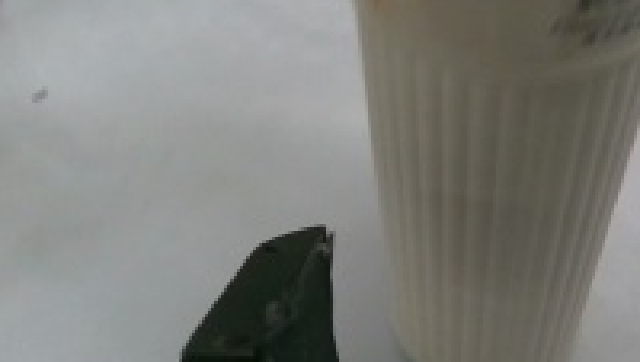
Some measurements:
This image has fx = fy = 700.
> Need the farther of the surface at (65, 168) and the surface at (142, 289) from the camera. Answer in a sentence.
The surface at (65, 168) is more distant.
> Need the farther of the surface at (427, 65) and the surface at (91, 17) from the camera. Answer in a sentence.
The surface at (91, 17) is more distant.
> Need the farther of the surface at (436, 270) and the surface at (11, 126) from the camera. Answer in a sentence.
The surface at (11, 126) is more distant.
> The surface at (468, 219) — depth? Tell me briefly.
Depth: 0.136 metres.
